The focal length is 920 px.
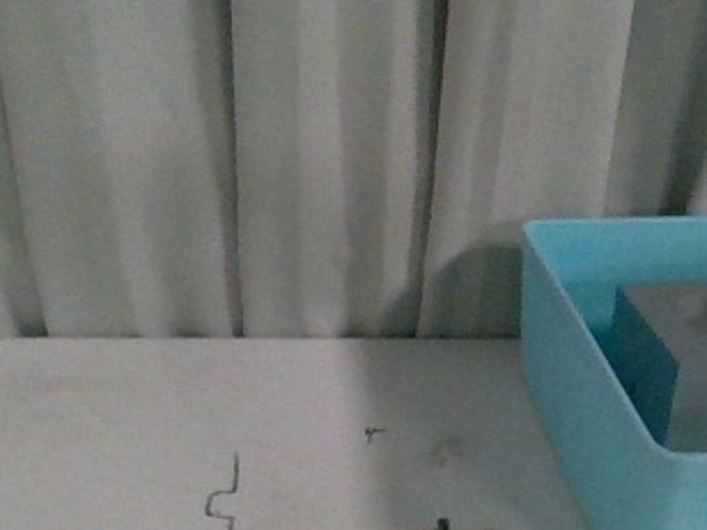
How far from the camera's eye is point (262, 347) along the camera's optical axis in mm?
629

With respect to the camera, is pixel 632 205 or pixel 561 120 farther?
pixel 632 205

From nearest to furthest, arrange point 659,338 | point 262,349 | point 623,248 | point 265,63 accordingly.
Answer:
point 659,338 < point 265,63 < point 623,248 < point 262,349

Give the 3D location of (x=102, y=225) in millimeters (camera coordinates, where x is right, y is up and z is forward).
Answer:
(-160, 24, 589)

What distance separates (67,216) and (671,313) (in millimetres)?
369

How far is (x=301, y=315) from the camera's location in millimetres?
630

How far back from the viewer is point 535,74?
21.07 inches

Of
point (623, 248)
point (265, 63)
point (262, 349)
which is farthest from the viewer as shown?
point (262, 349)

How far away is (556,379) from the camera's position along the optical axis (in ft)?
1.656

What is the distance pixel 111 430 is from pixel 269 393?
0.328 feet

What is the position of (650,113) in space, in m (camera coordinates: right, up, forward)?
(0.184, 0.093, 0.576)

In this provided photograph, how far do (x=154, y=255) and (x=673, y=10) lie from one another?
35.3cm

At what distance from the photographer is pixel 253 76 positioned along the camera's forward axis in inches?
21.24

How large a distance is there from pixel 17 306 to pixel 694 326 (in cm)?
44.1

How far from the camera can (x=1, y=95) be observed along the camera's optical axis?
558 millimetres

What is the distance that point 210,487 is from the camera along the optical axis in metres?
0.498

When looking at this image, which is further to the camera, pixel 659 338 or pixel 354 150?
pixel 354 150

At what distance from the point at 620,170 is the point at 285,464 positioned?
28.3 centimetres

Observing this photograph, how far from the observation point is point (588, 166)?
57.4 centimetres

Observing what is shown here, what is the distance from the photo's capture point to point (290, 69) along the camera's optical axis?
1.751 ft

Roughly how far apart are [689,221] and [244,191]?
279 millimetres

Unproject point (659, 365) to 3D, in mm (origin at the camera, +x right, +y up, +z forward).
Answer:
(162, -54, 479)

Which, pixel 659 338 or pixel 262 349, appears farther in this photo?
pixel 262 349
